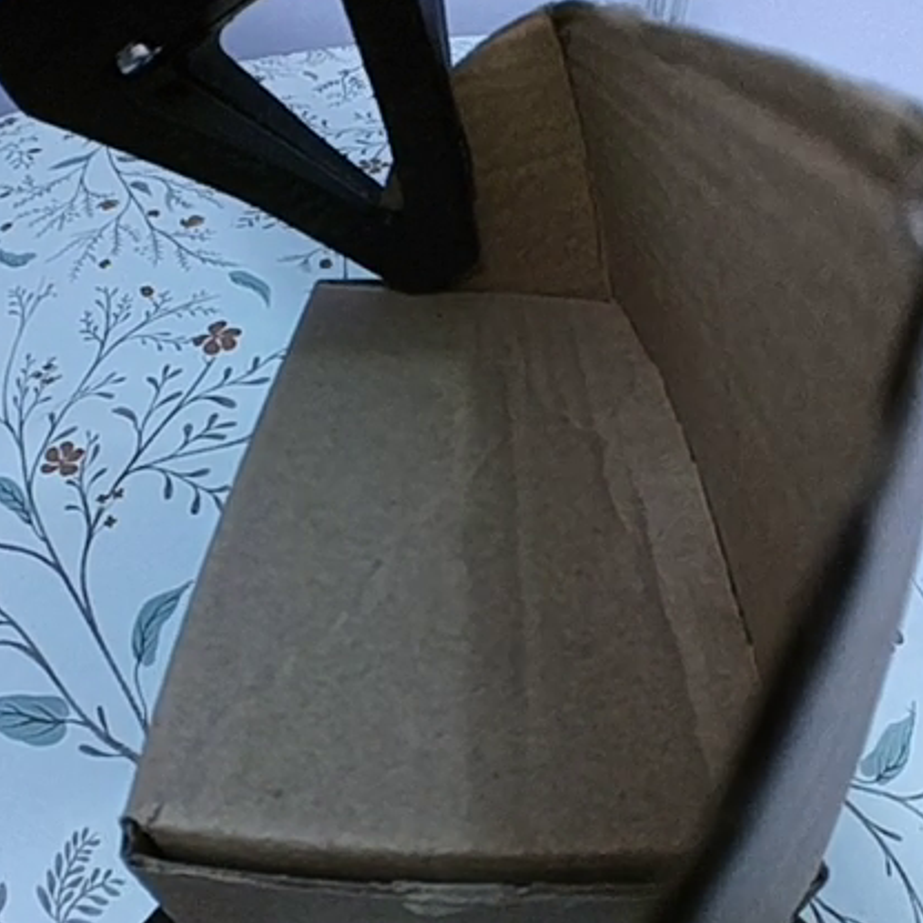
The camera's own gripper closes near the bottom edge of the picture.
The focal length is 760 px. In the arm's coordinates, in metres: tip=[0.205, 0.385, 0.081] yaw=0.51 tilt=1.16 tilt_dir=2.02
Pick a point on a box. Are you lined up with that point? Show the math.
Box: at (555, 538)
Going straight down, the gripper lands at: (466, 885)
Gap right in the picture ~ 0.005 m
Gap up in the picture ~ 0.029 m
Picture right, in the arm's axes = (cos(yaw), sin(yaw)) = (cos(0.51), sin(0.51)) = (0.873, 0.488)
Picture up, in the arm's axes = (-sin(yaw), cos(yaw)) = (-0.488, 0.873)
Move = gap right * picture right + gap up * picture up = 0.005 * (0.873, 0.488) + 0.029 * (-0.488, 0.873) = (-0.010, 0.028) m
Goal = tip + move = (0.205, 0.385) + (-0.010, 0.028) = (0.195, 0.413) m
Length of the move = sqrt((-0.010)**2 + 0.028**2) = 0.030 m
Lined up (within 0.02 m)? 0.030 >= 0.02, so no
